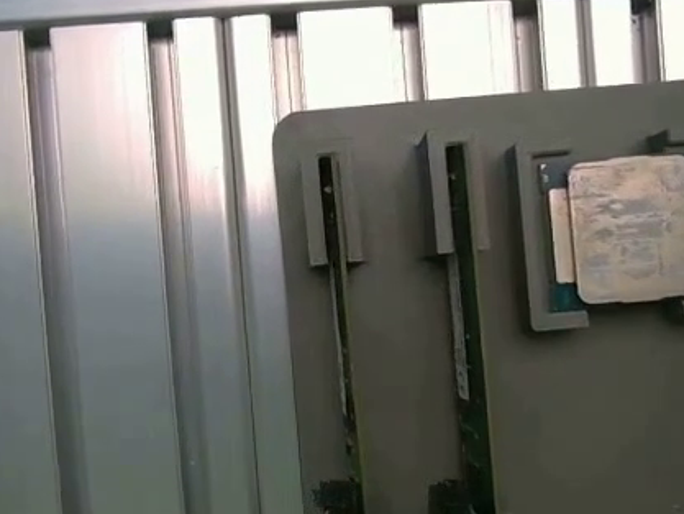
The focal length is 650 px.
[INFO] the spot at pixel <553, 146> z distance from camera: 19.8 cm
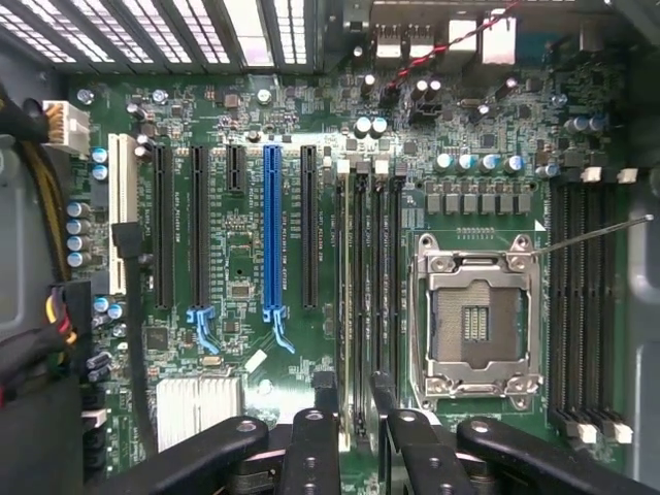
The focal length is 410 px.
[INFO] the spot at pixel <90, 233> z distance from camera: 22.9 cm
